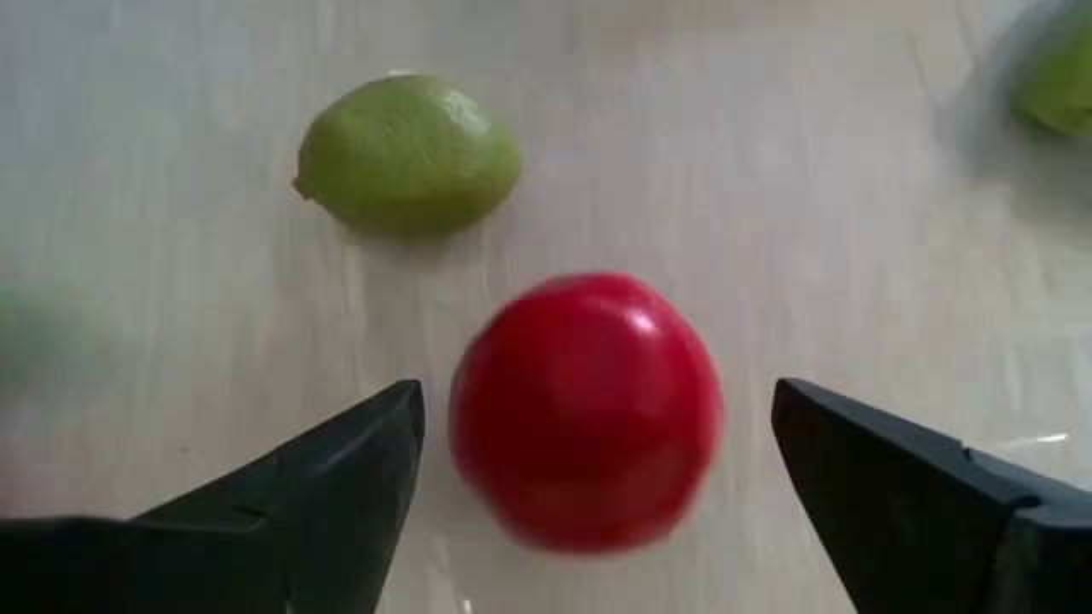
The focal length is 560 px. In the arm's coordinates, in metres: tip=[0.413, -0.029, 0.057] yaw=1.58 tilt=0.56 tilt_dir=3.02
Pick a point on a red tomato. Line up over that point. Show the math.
Red tomato: pixel (586, 410)
Where the gripper would land: (600, 403)
Error right in the picture ≈ -0.003 m
Error up in the picture ≈ -0.002 m
Picture right, in the arm's axes = (cos(yaw), sin(yaw)) = (cos(1.58), sin(1.58)) = (-0.009, 1.000)
Picture up, in the arm's axes = (-sin(yaw), cos(yaw)) = (-1.000, -0.009)
Move = error right * picture right + error up * picture up = -0.003 * (-0.009, 1.000) + (-0.002) * (-1.000, -0.009) = (0.002, -0.003) m
New position = tip + move = (0.413, -0.029) + (0.002, -0.003) = (0.415, -0.032) m
Length of the move = sqrt(0.002^2 + (-0.003)^2) = 0.004 m
Already lined up (within 0.02 m)? 0.004 < 0.02, so yes
